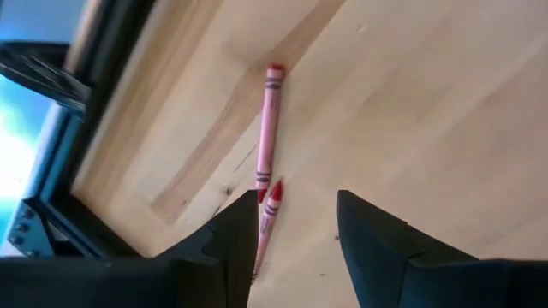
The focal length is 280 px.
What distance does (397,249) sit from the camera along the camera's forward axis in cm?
6.3

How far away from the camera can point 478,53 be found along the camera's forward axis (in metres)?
0.137

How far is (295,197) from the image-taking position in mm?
189

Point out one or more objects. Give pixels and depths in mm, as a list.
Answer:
- dark frame rail (97, 96): 195 mm

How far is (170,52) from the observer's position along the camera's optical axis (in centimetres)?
18.3

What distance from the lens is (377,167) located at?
168 mm

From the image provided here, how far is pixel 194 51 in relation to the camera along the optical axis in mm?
178

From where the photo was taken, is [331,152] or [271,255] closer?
[331,152]

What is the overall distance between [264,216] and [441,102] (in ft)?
0.431

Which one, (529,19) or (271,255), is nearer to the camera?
(529,19)

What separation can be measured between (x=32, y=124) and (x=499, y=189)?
1.129 feet

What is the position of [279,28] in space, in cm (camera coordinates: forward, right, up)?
(16.0, 0.2, 7.4)

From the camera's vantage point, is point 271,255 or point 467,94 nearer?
point 467,94

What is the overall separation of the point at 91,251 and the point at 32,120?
122mm

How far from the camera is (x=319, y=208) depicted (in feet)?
0.614

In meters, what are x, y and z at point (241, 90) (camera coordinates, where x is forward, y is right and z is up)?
(0.177, -0.022, 0.042)

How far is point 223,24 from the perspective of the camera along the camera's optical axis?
168 mm

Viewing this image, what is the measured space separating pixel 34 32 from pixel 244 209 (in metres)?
0.239
